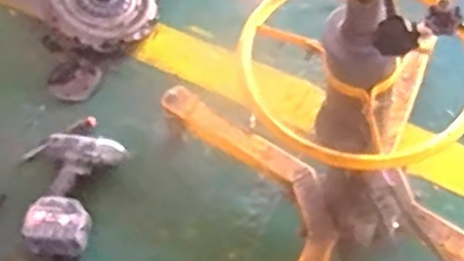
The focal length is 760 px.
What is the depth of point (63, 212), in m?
1.494
